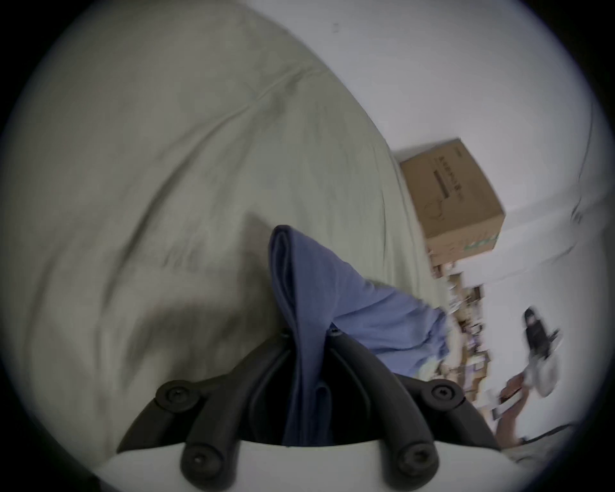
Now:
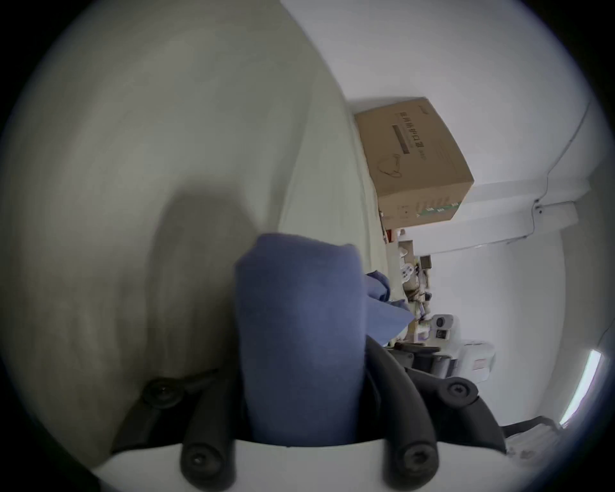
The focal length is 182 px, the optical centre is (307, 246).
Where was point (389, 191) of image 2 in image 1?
[436, 233]
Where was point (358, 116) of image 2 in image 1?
[403, 164]
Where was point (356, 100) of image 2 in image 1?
[400, 150]
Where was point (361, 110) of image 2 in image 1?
[405, 158]
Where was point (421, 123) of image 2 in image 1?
[457, 165]
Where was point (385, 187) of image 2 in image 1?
[432, 230]
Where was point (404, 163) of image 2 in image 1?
[446, 206]
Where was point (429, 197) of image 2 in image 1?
[469, 235]
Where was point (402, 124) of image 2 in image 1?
[441, 168]
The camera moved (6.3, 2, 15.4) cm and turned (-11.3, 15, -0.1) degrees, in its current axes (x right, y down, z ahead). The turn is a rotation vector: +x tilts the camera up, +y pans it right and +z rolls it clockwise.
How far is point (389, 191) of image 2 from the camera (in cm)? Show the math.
Same point in image 1: (436, 233)
Lens distortion: too large to triangulate
Estimated depth ≈ 75.5 cm
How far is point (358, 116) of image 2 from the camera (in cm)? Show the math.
Same point in image 1: (403, 164)
Lens distortion: too large to triangulate
Estimated depth ≈ 90.7 cm
